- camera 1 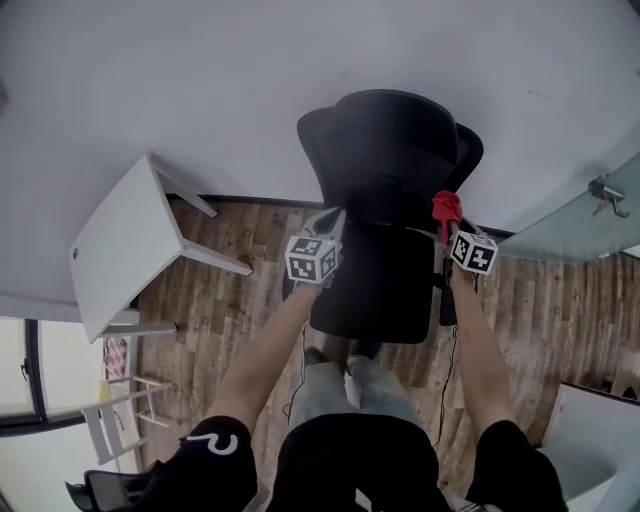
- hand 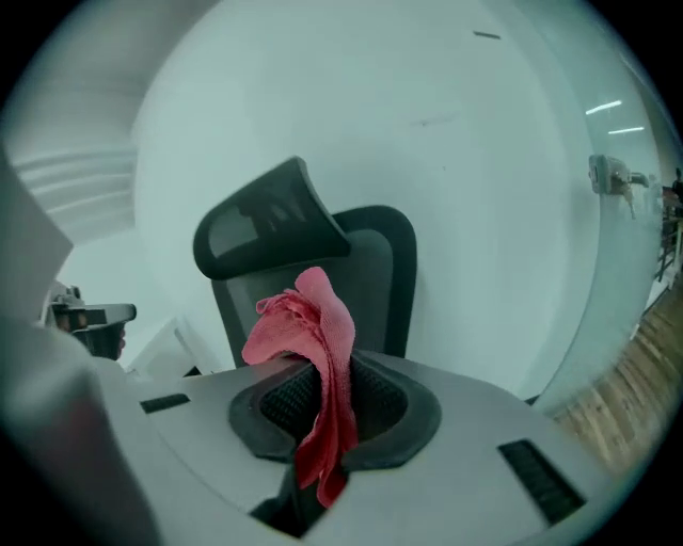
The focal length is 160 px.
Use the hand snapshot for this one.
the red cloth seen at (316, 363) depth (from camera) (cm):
8.2
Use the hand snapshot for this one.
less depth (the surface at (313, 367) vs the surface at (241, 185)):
surface at (313, 367)
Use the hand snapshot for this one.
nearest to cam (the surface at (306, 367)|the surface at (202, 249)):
surface at (306, 367)
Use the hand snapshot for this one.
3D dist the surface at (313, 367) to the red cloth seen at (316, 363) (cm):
0.4
